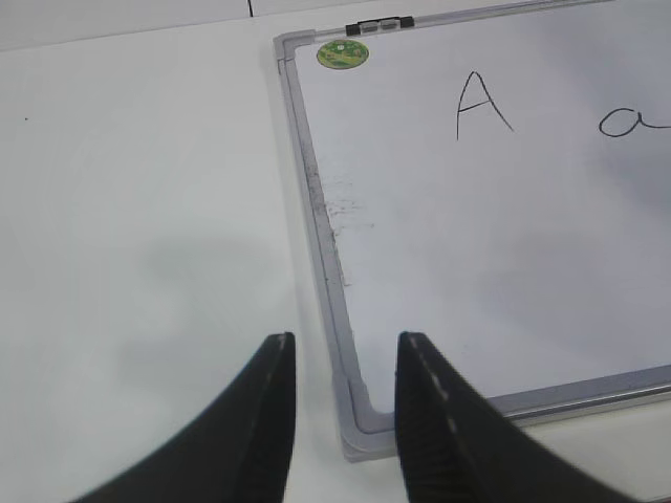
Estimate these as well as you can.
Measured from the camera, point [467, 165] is 44.8 centimetres away.
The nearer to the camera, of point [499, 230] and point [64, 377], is point [64, 377].
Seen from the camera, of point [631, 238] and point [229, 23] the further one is point [229, 23].
